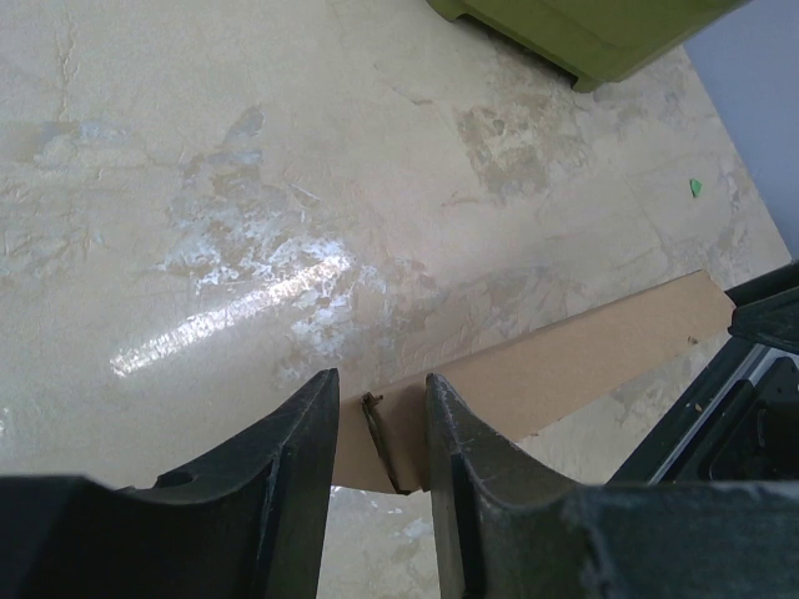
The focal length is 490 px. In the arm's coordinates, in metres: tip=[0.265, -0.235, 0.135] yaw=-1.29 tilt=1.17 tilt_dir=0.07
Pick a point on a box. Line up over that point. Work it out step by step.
Box: pixel (562, 368)
Spot straight below the gripper: (377, 384)
Offset right in the picture ≈ 0.070 m
Offset up in the picture ≈ 0.009 m
Picture right, in the arm's axes = (cos(yaw), sin(yaw)) = (cos(-1.29), sin(-1.29)) = (0.277, -0.961)
Picture up, in the arm's axes = (-sin(yaw), cos(yaw)) = (0.961, 0.277)
Move = offset right × picture right + offset up × picture up = 0.070 × (0.277, -0.961) + 0.009 × (0.961, 0.277) = (0.028, -0.065) m
New position = tip + move = (0.265, -0.235) + (0.028, -0.065) = (0.293, -0.300) m
Distance to move = √(0.028² + (-0.065)²) = 0.071 m
Lined up before moving (within 0.02 m)? 0.071 ≥ 0.02, so no
